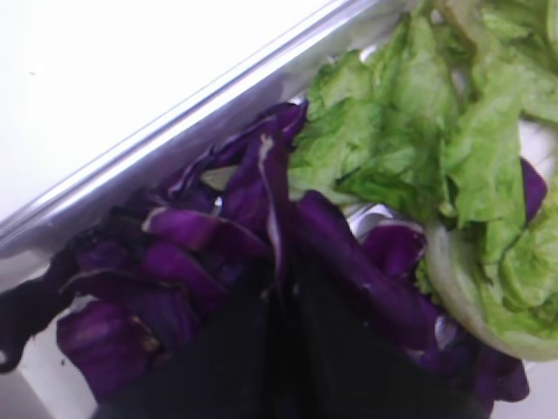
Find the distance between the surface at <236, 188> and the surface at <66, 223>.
44 mm.
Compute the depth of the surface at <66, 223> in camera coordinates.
109 mm.
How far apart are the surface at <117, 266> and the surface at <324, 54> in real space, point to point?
81 mm.
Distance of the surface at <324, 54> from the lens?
122 mm.
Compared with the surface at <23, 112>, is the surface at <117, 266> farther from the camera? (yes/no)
No.
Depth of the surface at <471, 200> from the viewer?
111 mm.
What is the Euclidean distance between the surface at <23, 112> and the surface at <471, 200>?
135 mm.
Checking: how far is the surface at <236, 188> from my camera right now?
120 mm.
